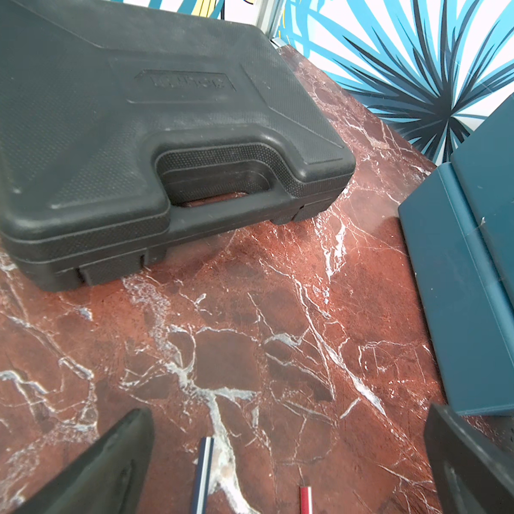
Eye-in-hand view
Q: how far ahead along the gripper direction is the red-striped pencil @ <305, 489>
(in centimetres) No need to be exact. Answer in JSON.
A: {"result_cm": 3}
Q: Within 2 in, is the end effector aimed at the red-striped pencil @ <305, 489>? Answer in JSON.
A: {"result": false}
